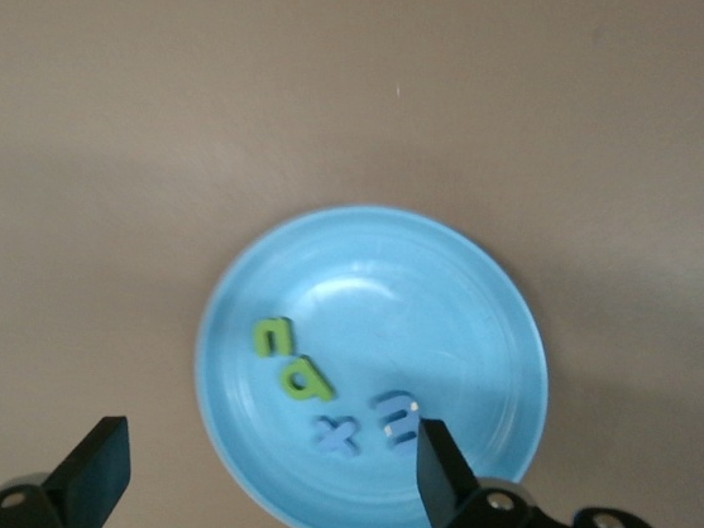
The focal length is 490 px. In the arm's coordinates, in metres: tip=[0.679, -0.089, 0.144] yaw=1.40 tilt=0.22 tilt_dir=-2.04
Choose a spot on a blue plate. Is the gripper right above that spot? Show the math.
Blue plate: pixel (453, 294)
Where the gripper would land: (335, 353)
Offset right in the image ≈ 0.070 m
Offset up in the image ≈ 0.039 m
Image right, in the arm's axes = (cos(yaw), sin(yaw)) = (cos(1.40), sin(1.40)) = (0.170, 0.985)
Image up, in the arm's axes = (-sin(yaw), cos(yaw)) = (-0.985, 0.170)
Move = offset right × image right + offset up × image up = 0.070 × (0.170, 0.985) + 0.039 × (-0.985, 0.170) = (-0.027, 0.076) m
New position = tip + move = (0.679, -0.089) + (-0.027, 0.076) = (0.652, -0.013) m
Length of the move = √((-0.027)² + 0.076²) = 0.081 m
Lined up (within 0.02 m)? 0.081 ≥ 0.02, so no
